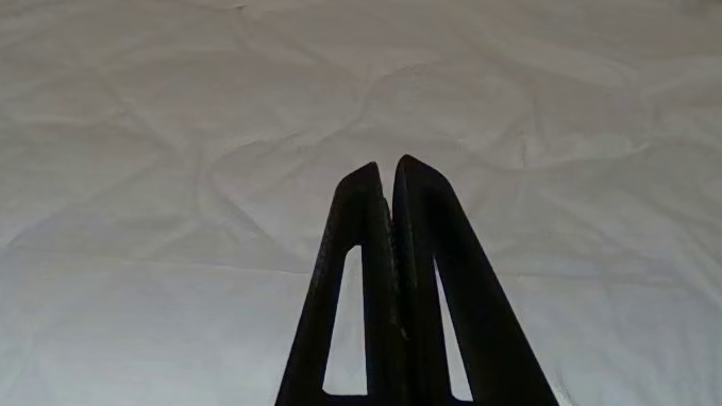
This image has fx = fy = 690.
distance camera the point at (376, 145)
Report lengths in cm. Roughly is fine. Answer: 67
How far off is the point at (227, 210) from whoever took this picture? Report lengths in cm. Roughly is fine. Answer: 60
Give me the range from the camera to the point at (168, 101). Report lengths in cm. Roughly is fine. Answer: 72
